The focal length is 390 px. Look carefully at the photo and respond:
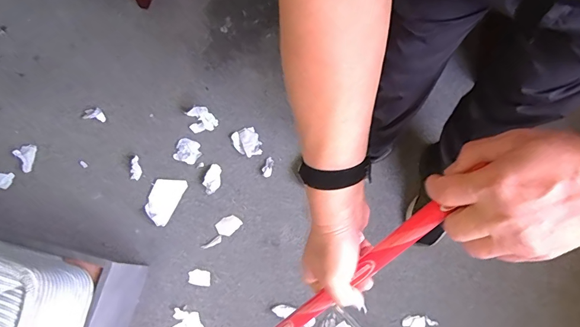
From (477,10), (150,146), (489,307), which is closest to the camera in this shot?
(477,10)

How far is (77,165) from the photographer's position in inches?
46.09

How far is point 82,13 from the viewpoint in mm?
1313

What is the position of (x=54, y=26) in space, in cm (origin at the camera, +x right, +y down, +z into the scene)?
(-77.0, -44.7, 128.7)

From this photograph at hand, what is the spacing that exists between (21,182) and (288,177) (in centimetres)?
77.7

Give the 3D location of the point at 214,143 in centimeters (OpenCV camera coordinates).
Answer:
(-22.8, -5.9, 118.2)

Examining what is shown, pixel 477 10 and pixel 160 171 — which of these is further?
pixel 160 171

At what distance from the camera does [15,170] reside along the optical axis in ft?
3.85

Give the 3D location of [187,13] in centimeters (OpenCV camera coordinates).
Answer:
(-35.2, -51.3, 134.8)

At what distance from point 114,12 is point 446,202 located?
134.2 cm

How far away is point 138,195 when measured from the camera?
1.14 meters

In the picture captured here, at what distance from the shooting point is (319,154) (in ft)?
1.22

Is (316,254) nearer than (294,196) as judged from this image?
Yes

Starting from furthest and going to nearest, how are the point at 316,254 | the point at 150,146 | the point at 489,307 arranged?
1. the point at 150,146
2. the point at 489,307
3. the point at 316,254

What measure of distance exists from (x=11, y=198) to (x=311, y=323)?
2.978 ft

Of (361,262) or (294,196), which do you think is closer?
(361,262)

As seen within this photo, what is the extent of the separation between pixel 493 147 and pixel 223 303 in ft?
2.97

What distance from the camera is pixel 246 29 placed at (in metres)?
1.32

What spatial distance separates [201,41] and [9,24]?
2.113 ft

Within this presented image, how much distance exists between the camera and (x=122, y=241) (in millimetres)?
1101

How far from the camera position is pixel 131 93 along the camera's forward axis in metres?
1.24

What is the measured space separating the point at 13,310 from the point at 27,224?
1.681 feet

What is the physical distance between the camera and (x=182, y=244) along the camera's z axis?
110.8 cm
